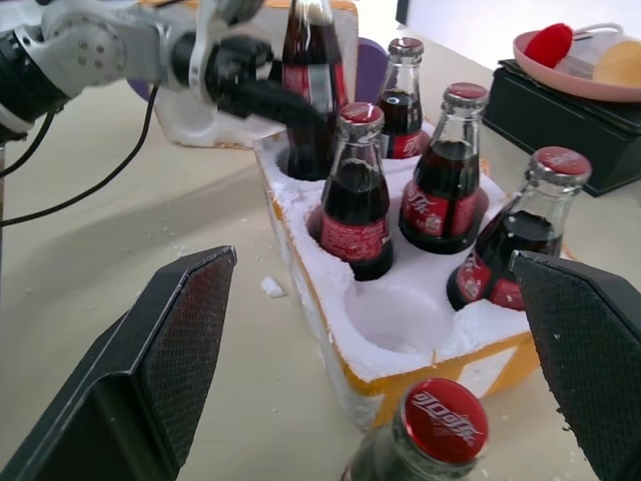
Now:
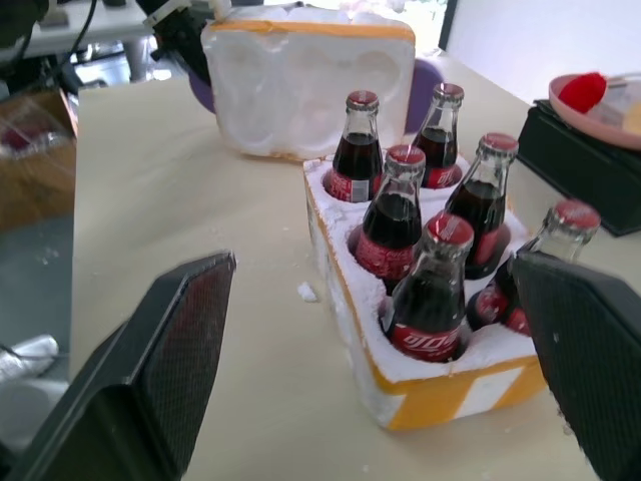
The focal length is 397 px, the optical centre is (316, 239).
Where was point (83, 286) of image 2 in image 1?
[15, 304]
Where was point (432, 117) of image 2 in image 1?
[390, 78]
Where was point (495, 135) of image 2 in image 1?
[461, 85]
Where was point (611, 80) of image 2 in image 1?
[575, 33]
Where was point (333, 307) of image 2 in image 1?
[300, 300]
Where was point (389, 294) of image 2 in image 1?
[357, 278]
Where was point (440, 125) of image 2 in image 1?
[400, 87]
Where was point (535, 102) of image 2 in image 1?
[500, 63]
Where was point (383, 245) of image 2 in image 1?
[344, 222]
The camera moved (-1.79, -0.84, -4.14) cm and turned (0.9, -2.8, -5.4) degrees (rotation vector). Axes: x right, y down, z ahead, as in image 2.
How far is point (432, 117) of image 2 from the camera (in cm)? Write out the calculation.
Match in image 1: (390, 78)
Lens distortion: small
Corrected for the turn = (390, 78) rotated by (-0.9, 2.8, 5.4) degrees = (424, 92)
Disparity in y = 92 - 117 = -25 px
Pixels from centre = 92 - 239 = -147 px
Depth = (focal length * move down - pixels from centre * move ahead) / disparity = (397 * (-0.84) - (-147) * (-4.14)) / (-25) = (-333.48 - 608.58) / (-25) = -942.06 / (-25) = 37.7 cm
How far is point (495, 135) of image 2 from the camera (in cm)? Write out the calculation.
Match in image 1: (461, 85)
Lens distortion: small
Corrected for the turn = (461, 85) rotated by (-0.9, 2.8, 5.4) degrees = (496, 105)
Disparity in y = 105 - 135 = -30 px
Pixels from centre = 105 - 239 = -134 px
Depth = (focal length * move down - pixels from centre * move ahead) / disparity = (397 * (-0.84) - (-134) * (-4.14)) / (-30) = (-333.48 - 554.76) / (-30) = -888.24 / (-30) = 29.6 cm
